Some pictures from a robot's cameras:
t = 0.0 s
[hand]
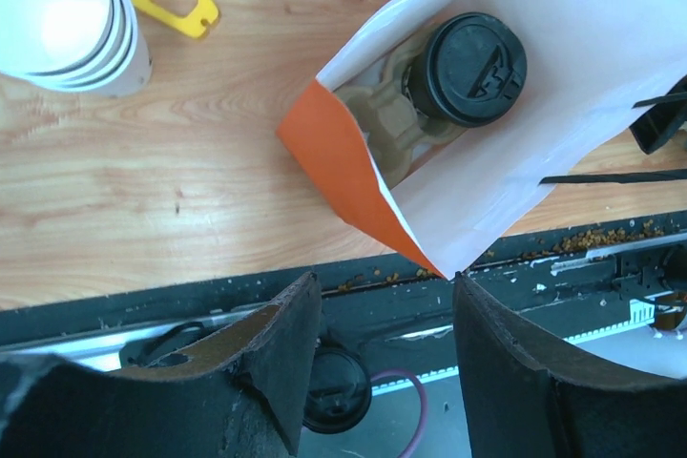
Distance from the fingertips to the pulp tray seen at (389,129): 287 millimeters.
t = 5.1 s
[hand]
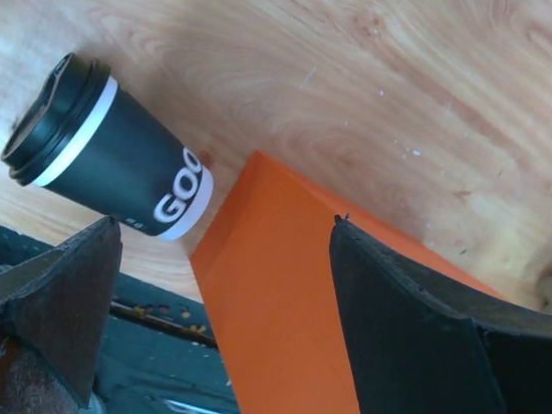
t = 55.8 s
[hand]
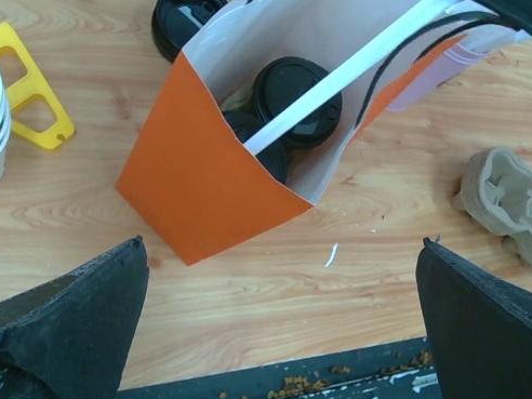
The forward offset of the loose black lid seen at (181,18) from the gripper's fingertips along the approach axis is 397 millimeters.
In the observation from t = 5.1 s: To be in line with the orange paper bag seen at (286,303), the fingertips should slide 32 millimeters to the right.
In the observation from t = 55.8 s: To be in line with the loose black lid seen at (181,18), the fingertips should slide 117 millimeters to the left.
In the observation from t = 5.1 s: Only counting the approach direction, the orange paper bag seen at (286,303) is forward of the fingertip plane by 11 millimeters.
